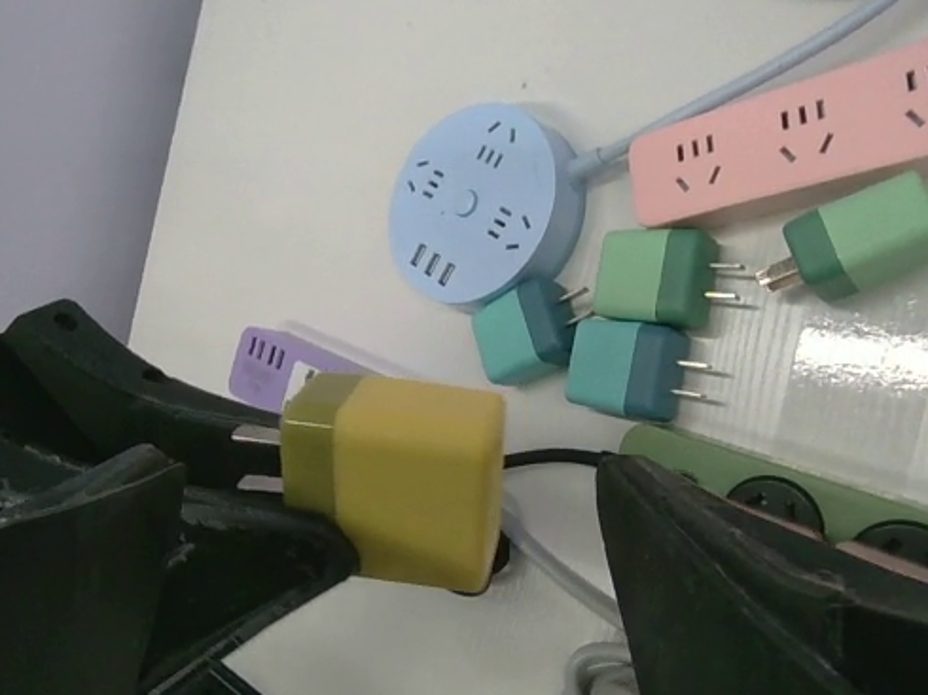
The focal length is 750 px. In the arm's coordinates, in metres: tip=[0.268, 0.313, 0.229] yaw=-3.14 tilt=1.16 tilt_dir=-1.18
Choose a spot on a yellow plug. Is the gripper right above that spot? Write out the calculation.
Yellow plug: at (396, 459)
Spot straight below the gripper: (386, 465)
Error right in the image ≈ 0.004 m
Error up in the image ≈ 0.001 m
Image right, in the arm's axes = (cos(yaw), sin(yaw)) = (cos(-3.14), sin(-3.14)) = (-1.000, -0.002)
Image up, in the arm's axes = (-sin(yaw), cos(yaw)) = (0.002, -1.000)
Move = error right × image right + error up × image up = 0.004 × (-1.000, -0.002) + 0.001 × (0.002, -1.000) = (-0.004, -0.001) m
Goal = tip + move = (0.268, 0.313) + (-0.004, -0.001) = (0.264, 0.312) m
Distance to move = √((-0.004)² + (-0.001)²) = 0.004 m
Lined up (within 0.02 m)? 0.004 < 0.02, so yes
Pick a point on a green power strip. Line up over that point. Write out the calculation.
Green power strip: at (843, 510)
Spot straight below the gripper: (386, 465)
Error right in the image ≈ 0.045 m
Error up in the image ≈ -0.013 m
Image right, in the arm's axes = (cos(yaw), sin(yaw)) = (cos(-3.14), sin(-3.14)) = (-1.000, -0.002)
Image up, in the arm's axes = (-sin(yaw), cos(yaw)) = (0.002, -1.000)
Move = error right × image right + error up × image up = 0.045 × (-1.000, -0.002) + (-0.013) × (0.002, -1.000) = (-0.045, 0.013) m
Goal = tip + move = (0.268, 0.313) + (-0.045, 0.013) = (0.223, 0.326) m
Distance to move = √((-0.045)² + 0.013²) = 0.047 m
Lined up before the move (within 0.02 m)? 0.047 ≥ 0.02, so no
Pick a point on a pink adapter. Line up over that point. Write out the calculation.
Pink adapter: at (923, 105)
Spot straight below the gripper: (386, 465)
Error right in the image ≈ 0.080 m
Error up in the image ≈ 0.130 m
Image right, in the arm's axes = (cos(yaw), sin(yaw)) = (cos(-3.14), sin(-3.14)) = (-1.000, -0.002)
Image up, in the arm's axes = (-sin(yaw), cos(yaw)) = (0.002, -1.000)
Move = error right × image right + error up × image up = 0.080 × (-1.000, -0.002) + 0.130 × (0.002, -1.000) = (-0.080, -0.130) m
Goal = tip + move = (0.268, 0.313) + (-0.080, -0.130) = (0.188, 0.183) m
Distance to move = √((-0.080)² + (-0.130)²) = 0.153 m
Lined up before the move (within 0.02 m)? 0.153 ≥ 0.02, so no
